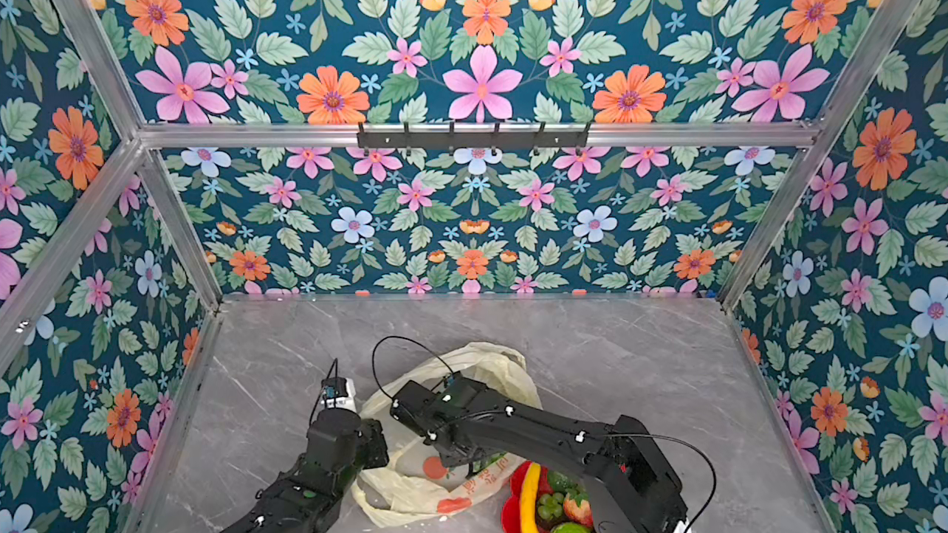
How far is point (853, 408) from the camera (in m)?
0.91
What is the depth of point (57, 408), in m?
0.80
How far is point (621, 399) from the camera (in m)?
1.06
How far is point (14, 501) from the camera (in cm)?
71.8
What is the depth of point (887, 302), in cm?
83.5
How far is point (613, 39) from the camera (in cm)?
84.0
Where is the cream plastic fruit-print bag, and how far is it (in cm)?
(414, 487), 88.0 cm
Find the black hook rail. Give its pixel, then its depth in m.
(451, 140), 0.939 m
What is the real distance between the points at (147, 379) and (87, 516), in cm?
26.9
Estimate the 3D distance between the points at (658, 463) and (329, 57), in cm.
76.0
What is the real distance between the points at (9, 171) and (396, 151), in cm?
57.5
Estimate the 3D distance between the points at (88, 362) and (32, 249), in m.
0.20
